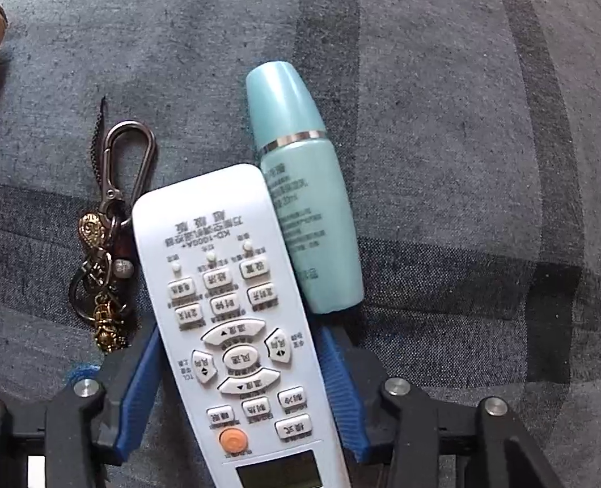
What is the Euclidean distance between the carabiner located at [109, 234] and the white remote control located at [237, 336]?
(A) 60 mm
(B) 120 mm
Answer:
(A) 60 mm
If you measured straight from the surface at [363, 176] to the teal bottle located at [306, 200] with a ruler, what would you get?
(A) 30 mm
(B) 19 mm
Answer:
(A) 30 mm
Give the depth of the surface at [292, 483] relative to the camera.
(A) 100 mm
(B) 46 mm
(C) 21 mm
(D) 218 mm
Answer:
(A) 100 mm
How far do you reckon the surface at [290, 13] is from the surface at [504, 118]?
(A) 72 mm
(B) 105 mm
Answer:
(B) 105 mm
Depth reading at the carabiner located at [109, 234]?
(A) 20 mm
(B) 64 mm
(C) 114 mm
(D) 36 mm
Answer:
(C) 114 mm
